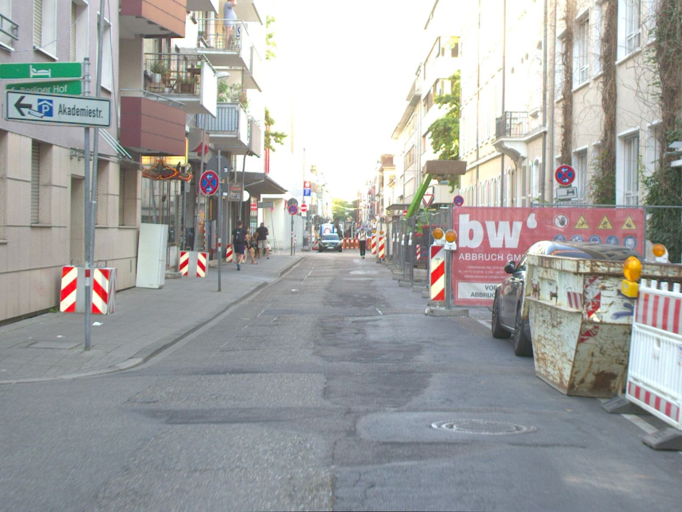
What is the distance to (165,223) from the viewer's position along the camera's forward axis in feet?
111

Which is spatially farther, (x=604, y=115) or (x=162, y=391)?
(x=604, y=115)

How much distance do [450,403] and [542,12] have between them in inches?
1676

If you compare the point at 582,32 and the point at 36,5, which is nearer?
the point at 36,5

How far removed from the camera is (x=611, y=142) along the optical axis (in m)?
36.5

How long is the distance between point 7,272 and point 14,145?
6.54 feet

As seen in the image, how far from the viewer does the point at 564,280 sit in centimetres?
1377

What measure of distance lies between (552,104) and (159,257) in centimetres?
2164

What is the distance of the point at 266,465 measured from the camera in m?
9.14

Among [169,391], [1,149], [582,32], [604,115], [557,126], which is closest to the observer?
[169,391]

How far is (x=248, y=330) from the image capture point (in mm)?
22200

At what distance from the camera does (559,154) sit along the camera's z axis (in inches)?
1909

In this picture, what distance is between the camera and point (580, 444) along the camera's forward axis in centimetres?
1019

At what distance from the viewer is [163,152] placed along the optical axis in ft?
113

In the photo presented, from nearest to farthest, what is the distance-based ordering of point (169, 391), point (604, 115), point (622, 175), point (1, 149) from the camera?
point (169, 391), point (1, 149), point (622, 175), point (604, 115)

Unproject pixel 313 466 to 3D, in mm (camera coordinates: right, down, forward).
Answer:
(-171, 1313, 9155)

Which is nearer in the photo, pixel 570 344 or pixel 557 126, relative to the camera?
pixel 570 344

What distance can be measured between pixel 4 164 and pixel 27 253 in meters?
1.38

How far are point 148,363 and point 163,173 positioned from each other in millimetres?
23418

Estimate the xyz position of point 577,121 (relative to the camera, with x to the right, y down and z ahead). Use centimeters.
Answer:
(711, -401, 4374)

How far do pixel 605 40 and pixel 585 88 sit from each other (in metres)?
3.33

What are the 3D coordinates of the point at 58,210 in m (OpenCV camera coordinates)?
(-4.68, -0.74, 24.24)

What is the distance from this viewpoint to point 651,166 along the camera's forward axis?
119 feet
